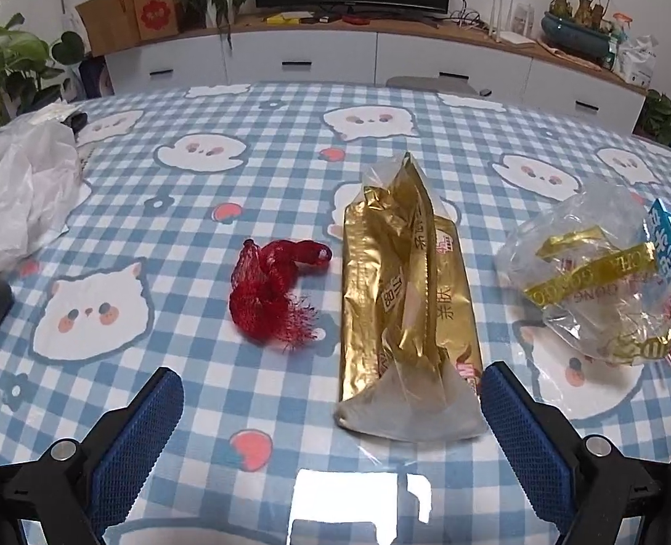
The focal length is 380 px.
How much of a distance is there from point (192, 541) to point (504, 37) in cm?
154.7

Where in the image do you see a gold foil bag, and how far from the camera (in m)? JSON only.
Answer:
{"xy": [408, 296], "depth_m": 0.146}

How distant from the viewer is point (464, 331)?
0.207 meters

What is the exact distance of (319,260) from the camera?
0.247 metres

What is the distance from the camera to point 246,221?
0.284m

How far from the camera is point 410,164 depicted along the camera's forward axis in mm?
220

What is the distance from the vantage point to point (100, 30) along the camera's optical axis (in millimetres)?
1039

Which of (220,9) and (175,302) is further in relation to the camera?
(220,9)

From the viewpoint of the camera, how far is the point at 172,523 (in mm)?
146

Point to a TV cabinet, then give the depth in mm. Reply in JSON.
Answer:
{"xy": [365, 50], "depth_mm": 1160}

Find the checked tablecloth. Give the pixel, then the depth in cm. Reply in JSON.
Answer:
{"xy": [211, 210], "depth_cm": 29.2}

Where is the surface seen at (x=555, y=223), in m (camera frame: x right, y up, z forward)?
(0.136, 0.030, 0.206)

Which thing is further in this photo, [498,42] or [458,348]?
[498,42]

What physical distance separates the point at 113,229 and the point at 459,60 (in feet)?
4.195

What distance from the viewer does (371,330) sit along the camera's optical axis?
214 mm

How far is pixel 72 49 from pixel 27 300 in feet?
4.696

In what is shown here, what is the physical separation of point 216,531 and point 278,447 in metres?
0.056

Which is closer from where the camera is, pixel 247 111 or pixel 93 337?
pixel 93 337

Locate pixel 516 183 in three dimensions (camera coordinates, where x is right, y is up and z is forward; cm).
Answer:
(17.0, 8.3, 32.1)

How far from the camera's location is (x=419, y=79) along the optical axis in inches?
47.99

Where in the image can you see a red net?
(273, 290)
